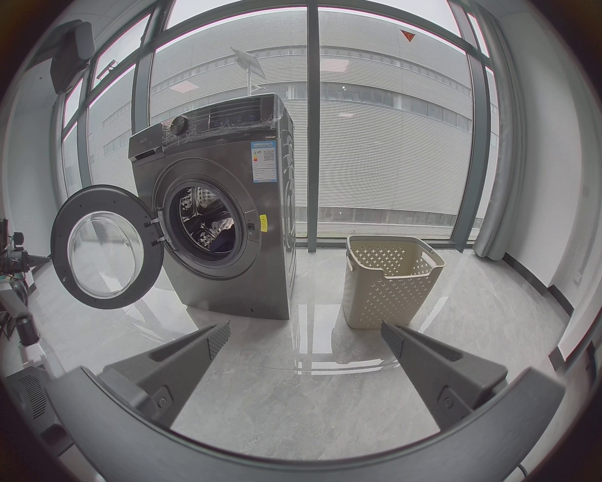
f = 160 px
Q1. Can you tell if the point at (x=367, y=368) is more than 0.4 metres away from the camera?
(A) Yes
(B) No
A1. (A)

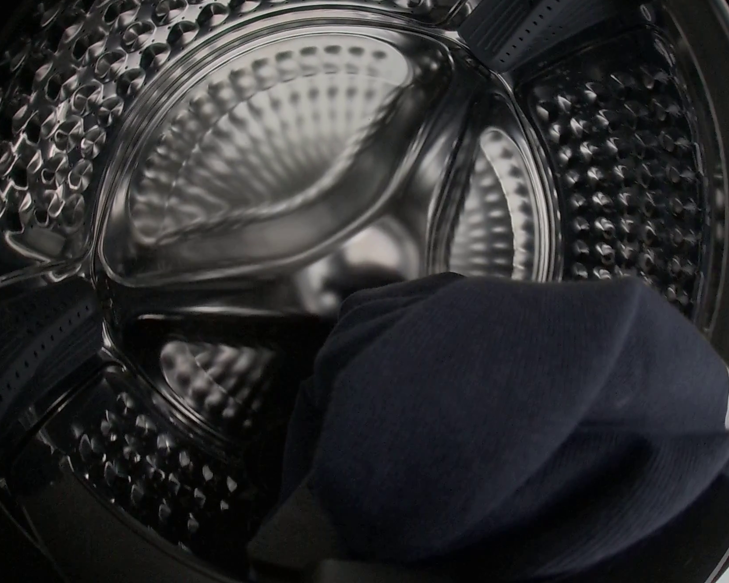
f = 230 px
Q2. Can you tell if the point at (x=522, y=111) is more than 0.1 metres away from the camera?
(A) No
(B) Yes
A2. (B)

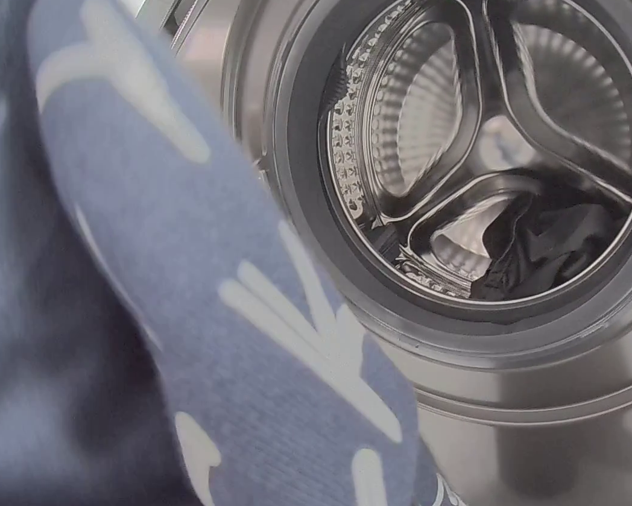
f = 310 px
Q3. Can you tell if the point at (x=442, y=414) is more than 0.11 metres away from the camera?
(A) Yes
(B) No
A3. (A)

